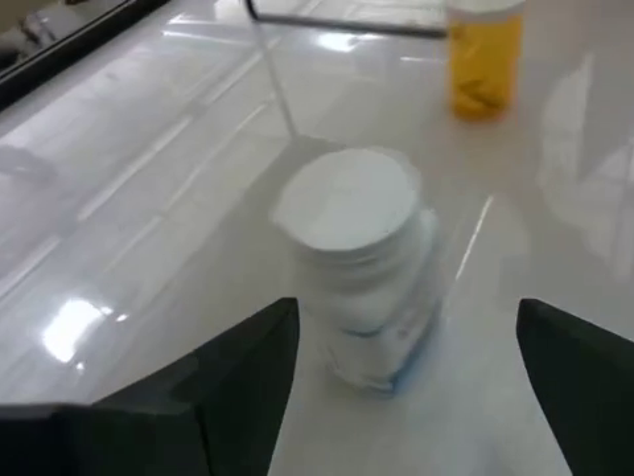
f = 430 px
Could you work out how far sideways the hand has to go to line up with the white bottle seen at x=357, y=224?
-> 1.4 cm to the left
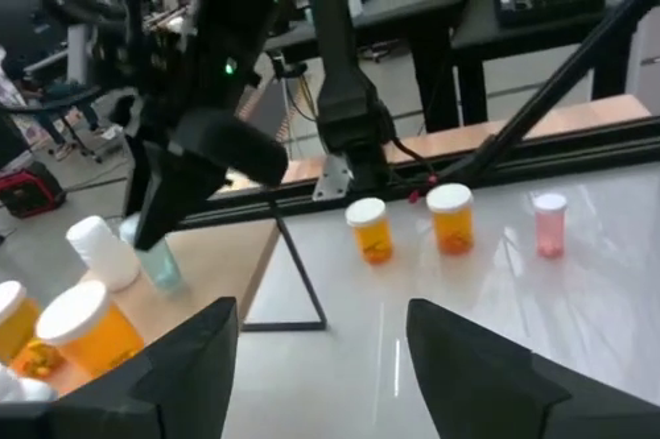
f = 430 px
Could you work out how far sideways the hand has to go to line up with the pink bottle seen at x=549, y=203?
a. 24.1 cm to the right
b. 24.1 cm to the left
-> a.
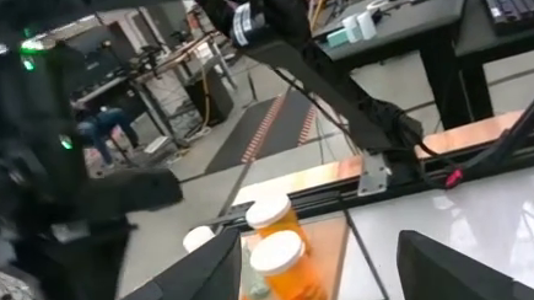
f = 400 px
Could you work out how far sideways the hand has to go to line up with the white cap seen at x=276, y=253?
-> 1.7 cm to the left
